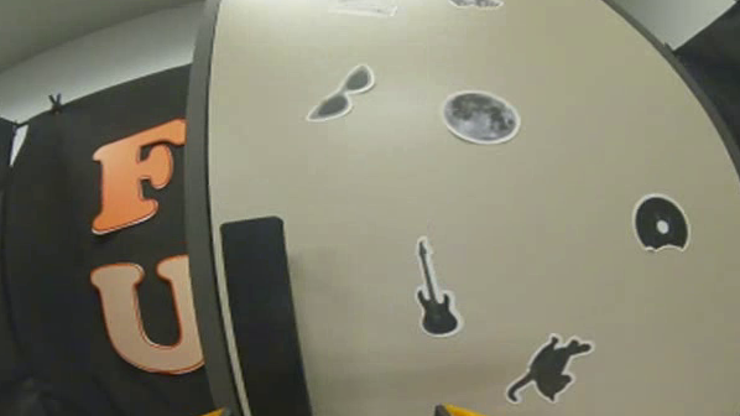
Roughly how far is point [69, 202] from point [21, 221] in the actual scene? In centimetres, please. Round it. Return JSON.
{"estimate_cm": 10}
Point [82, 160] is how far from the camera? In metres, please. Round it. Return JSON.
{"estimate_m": 0.56}
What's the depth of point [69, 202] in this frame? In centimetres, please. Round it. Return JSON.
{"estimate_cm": 54}
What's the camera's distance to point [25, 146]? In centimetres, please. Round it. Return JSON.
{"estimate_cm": 52}
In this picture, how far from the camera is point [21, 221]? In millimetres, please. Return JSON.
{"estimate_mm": 486}
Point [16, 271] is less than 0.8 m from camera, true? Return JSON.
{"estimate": true}
